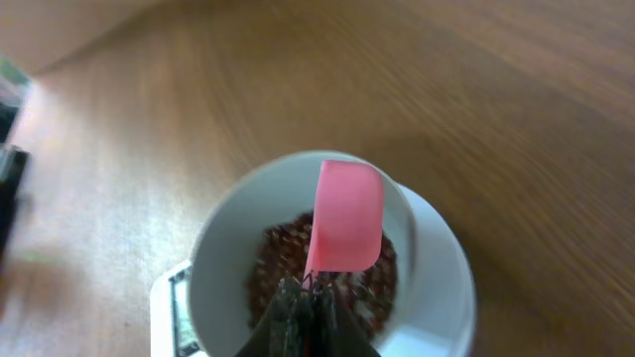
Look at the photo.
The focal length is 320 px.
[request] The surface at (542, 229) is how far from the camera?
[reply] about 0.206 m
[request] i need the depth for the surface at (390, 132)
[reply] about 0.295 m
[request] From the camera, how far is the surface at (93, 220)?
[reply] about 0.366 m
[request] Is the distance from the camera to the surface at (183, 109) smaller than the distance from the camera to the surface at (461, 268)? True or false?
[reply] false
